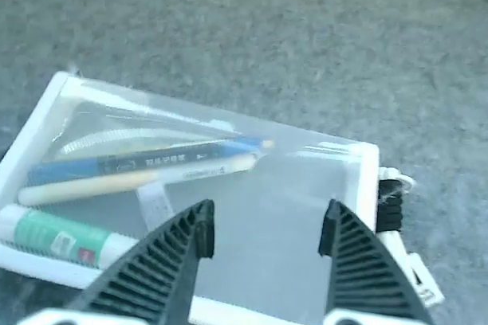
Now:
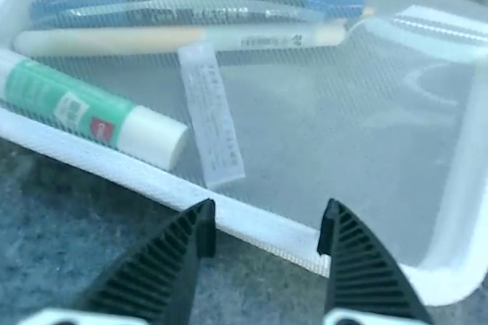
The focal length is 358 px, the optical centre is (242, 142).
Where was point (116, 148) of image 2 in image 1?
[96, 267]
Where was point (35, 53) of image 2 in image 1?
[34, 203]
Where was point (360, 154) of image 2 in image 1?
[273, 246]
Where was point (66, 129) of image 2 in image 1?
[59, 258]
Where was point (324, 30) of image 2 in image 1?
[239, 161]
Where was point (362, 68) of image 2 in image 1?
[267, 185]
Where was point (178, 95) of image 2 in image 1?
[139, 221]
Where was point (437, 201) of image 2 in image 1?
hidden
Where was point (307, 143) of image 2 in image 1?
[234, 244]
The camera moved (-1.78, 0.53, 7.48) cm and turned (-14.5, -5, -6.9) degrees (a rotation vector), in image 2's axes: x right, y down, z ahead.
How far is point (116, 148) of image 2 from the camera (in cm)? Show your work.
Same point in image 1: (96, 267)
Lens distortion: small
With the camera's turn undone = (96, 267) rotated by (14.5, 5, 6.9) degrees = (130, 155)
Shift in x = 130 − 116 = 14 px
Pixels from centre = 130 − 242 = -112 px
Depth = (focal length × move right − pixels from centre × move ahead) ÷ shift = (358 × (-1.78) − (-112) × 7.48) ÷ 14 = (-637.24 − (-837.76)) ÷ 14 = 200.52 ÷ 14 = 14.3 cm
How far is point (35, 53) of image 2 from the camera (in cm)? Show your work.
Same point in image 1: (34, 203)
Lens distortion: small
With the camera's turn undone = (34, 203) rotated by (14.5, 5, 6.9) degrees = (74, 89)
Shift in x = 74 − 35 = 39 px
Pixels from centre = 74 − 242 = -168 px
Depth = (focal length × move right − pixels from centre × move ahead) ÷ shift = (358 × (-1.78) − (-168) × 7.48) ÷ 39 = (-637.24 − (-1256.64)) ÷ 39 = 619.4 ÷ 39 = 15.9 cm
